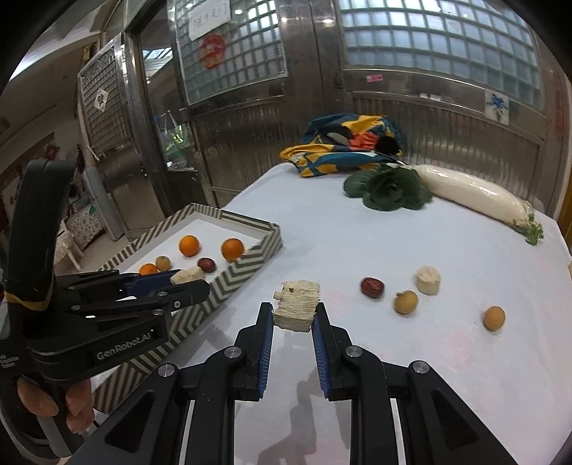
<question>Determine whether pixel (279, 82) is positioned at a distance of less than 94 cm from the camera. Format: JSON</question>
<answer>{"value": true}</answer>
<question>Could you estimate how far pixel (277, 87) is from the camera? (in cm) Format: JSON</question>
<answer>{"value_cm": 61.0}</answer>
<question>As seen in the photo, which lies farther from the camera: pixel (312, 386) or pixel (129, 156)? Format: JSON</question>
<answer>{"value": "pixel (129, 156)"}</answer>
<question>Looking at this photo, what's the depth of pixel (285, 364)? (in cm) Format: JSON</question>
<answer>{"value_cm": 18.2}</answer>
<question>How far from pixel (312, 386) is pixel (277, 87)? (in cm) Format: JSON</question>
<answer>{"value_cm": 83.0}</answer>
